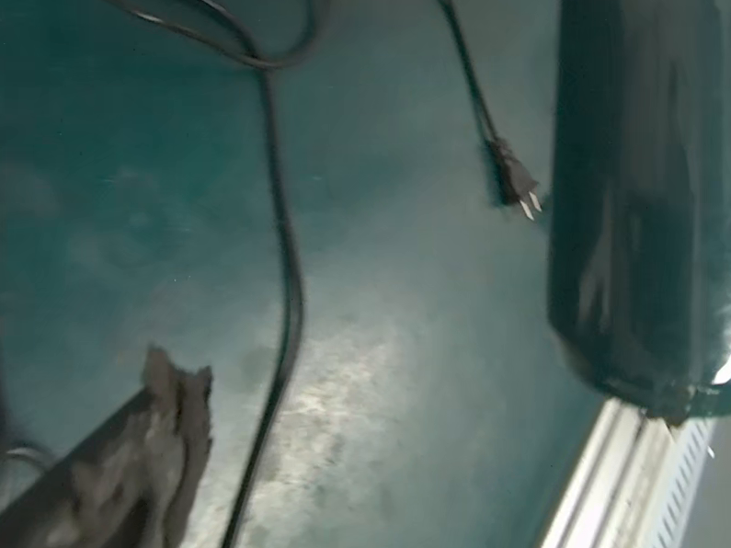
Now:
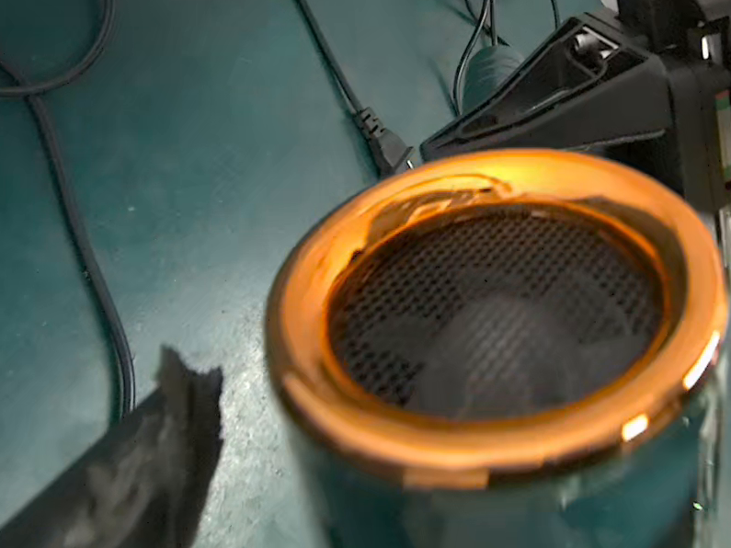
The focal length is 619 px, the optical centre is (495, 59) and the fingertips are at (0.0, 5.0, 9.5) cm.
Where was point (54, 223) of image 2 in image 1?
[265, 177]
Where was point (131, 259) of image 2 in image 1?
[313, 221]
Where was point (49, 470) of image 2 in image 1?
[233, 381]
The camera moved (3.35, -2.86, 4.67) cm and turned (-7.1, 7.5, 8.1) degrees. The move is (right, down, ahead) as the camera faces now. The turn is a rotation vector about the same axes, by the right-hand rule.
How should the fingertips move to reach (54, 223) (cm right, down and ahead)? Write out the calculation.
In image 1: (265, 177)
Lens distortion: small
With the camera's turn undone = (265, 177) rotated by (7.1, -7.5, -8.1) degrees = (188, 142)
Parallax in x = 188 - 54 = 134 px
Pixels from centre = 188 - 495 = -307 px
Depth = (focal length · move right - pixels from centre · move ahead) / parallax = (619 · 3.35 - (-307) · 4.67) / 134 = (2073.65 - (-1433.69)) / 134 = 3507.34 / 134 = 26.2 cm
Right of the camera ≈ -18.7 cm
Down from the camera ≈ 6.5 cm
From the fingertips = (right, down, depth) - fingertips = (-18.7, 6.5, 26.2) - (0.0, 5.0, 9.5) = (-18.7, 1.5, 16.7) cm
Is that point where the fingertips would close? no
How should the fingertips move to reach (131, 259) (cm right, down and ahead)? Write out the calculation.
In image 1: (313, 221)
Lens distortion: small
With the camera's turn undone = (313, 221) rotated by (7.1, -7.5, -8.1) degrees = (248, 177)
Parallax in x = 248 - 131 = 117 px
Pixels from centre = 248 - 495 = -247 px
Depth = (focal length · move right - pixels from centre · move ahead) / parallax = (619 · 3.35 - (-247) · 4.67) / 117 = (2073.65 - (-1153.49)) / 117 = 3227.14 / 117 = 27.6 cm
Right of the camera ≈ -16.3 cm
Down from the camera ≈ 8.3 cm
From the fingertips = (right, down, depth) - fingertips = (-16.3, 8.3, 27.6) - (0.0, 5.0, 9.5) = (-16.3, 3.3, 18.1) cm
Is that point where the fingertips would close? no
